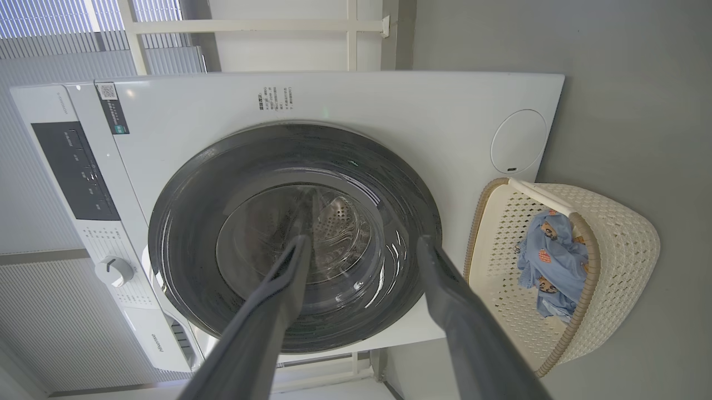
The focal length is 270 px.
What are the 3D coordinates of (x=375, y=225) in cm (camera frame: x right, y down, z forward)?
(3.7, 4.4, 47.1)

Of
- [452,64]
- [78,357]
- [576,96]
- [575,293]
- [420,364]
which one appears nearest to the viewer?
[575,293]

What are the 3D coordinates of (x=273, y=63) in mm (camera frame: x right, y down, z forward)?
(-313, -536, 1082)

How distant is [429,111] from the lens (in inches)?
15.68

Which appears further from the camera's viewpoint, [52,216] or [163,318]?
[52,216]

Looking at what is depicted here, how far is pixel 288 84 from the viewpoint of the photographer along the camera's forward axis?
0.352 meters

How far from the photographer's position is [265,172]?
367 millimetres

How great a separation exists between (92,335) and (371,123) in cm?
203.8

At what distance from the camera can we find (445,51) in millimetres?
804

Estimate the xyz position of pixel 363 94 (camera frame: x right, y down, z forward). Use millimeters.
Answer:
(13, -142, 372)

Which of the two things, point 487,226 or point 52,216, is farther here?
point 52,216

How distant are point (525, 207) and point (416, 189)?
0.216 meters

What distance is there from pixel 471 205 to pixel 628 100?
0.822ft

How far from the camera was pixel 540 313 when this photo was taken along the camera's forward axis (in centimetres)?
48.8

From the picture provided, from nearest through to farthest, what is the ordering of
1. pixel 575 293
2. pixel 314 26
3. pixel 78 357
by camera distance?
pixel 575 293, pixel 314 26, pixel 78 357

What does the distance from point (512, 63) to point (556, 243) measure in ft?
1.209

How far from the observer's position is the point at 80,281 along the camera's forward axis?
134.8cm

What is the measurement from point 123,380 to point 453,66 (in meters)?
2.419

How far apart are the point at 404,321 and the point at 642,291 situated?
38.8 cm

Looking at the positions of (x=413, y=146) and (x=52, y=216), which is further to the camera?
(x=52, y=216)

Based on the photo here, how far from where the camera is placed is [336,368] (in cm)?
169.9

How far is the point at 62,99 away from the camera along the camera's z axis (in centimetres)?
35.8

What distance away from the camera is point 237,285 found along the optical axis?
1.602 feet
